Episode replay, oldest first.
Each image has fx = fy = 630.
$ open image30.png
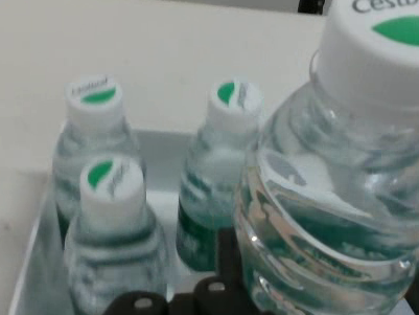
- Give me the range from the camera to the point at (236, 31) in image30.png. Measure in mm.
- 731 millimeters
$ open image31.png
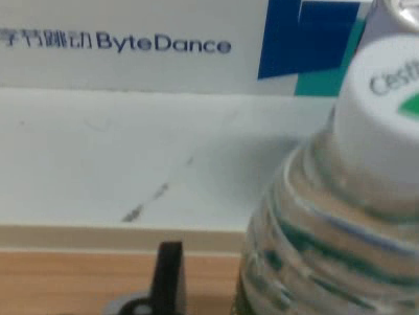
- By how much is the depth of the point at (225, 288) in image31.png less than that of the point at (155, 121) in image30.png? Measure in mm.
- 318 millimeters
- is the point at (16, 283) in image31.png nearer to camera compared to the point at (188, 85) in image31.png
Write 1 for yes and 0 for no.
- 1
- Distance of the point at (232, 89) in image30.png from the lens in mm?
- 363 millimeters
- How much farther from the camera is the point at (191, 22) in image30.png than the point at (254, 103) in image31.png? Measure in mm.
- 351 millimeters
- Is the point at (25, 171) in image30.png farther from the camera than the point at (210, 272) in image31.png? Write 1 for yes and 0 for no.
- 1
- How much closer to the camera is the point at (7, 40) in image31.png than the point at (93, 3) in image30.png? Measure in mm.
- 394 millimeters
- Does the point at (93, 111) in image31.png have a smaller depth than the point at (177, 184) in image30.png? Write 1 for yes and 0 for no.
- 1
